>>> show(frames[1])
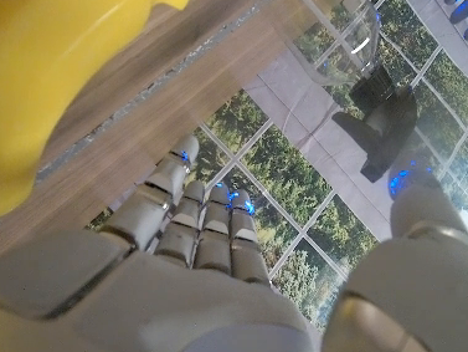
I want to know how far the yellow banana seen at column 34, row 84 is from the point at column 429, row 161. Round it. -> 31 inches
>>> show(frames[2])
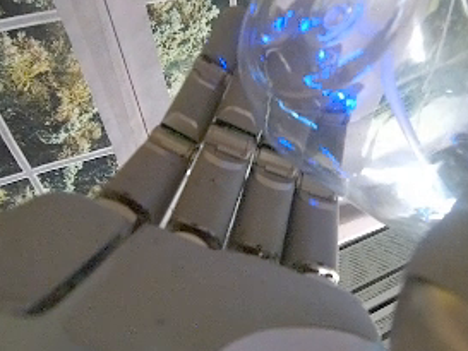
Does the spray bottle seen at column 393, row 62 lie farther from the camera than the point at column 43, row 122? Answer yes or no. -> no
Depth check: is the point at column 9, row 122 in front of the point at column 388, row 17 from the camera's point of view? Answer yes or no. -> no
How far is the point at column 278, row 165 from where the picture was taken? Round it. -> 5 inches
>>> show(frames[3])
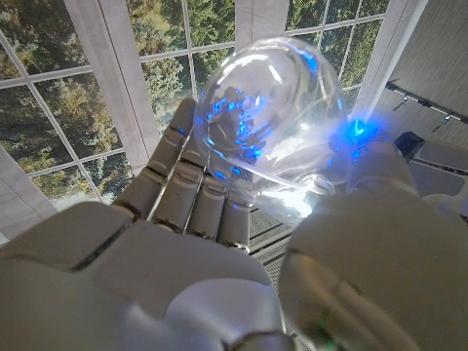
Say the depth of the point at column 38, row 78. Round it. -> 16 inches
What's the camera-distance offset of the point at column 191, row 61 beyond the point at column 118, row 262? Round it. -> 19 inches
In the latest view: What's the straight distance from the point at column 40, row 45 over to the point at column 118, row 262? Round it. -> 21 inches
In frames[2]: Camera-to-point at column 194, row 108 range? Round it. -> 5 inches
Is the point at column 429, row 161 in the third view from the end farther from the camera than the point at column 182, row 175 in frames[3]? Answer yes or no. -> yes
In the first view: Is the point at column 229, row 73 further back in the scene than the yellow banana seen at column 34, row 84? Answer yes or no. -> yes
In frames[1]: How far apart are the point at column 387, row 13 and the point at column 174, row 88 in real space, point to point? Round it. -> 28 inches
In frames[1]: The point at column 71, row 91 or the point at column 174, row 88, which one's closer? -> the point at column 71, row 91
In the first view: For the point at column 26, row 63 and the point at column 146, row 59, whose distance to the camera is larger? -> the point at column 146, row 59
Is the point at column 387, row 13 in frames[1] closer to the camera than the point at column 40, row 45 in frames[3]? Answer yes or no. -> no
